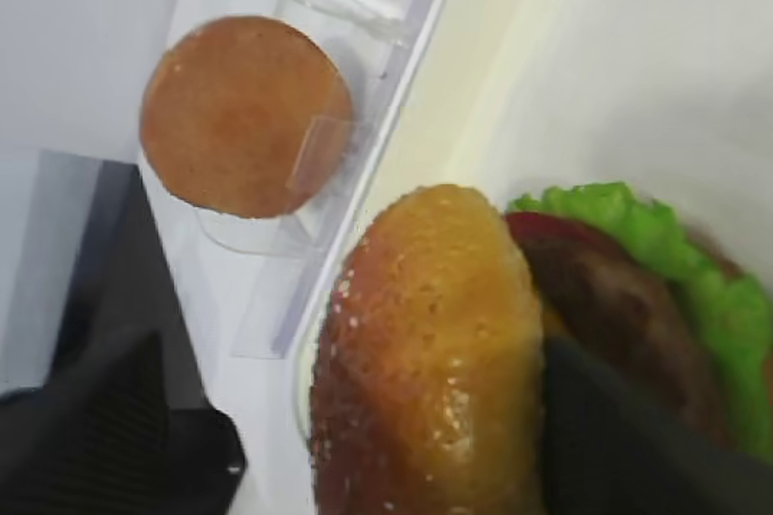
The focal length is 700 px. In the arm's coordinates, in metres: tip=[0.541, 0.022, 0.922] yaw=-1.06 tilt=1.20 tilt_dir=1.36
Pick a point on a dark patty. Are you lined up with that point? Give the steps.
Dark patty: pixel (621, 317)
Where the gripper would land if lowered vertically: (355, 366)
Error right in the image ≈ 0.004 m
Error up in the image ≈ 0.014 m
Image right, in the arm's axes = (cos(yaw), sin(yaw)) = (cos(-1.06), sin(-1.06)) = (0.489, -0.872)
Image up, in the arm's axes = (-sin(yaw), cos(yaw)) = (0.872, 0.489)
Move = error right × image right + error up × image up = 0.004 × (0.489, -0.872) + 0.014 × (0.872, 0.489) = (0.014, 0.003) m
Target = tip + move = (0.541, 0.022) + (0.014, 0.003) = (0.555, 0.025) m
Distance to move = √(0.014² + 0.003²) = 0.014 m
Lined up (within 0.02 m)? 0.014 < 0.02, so yes
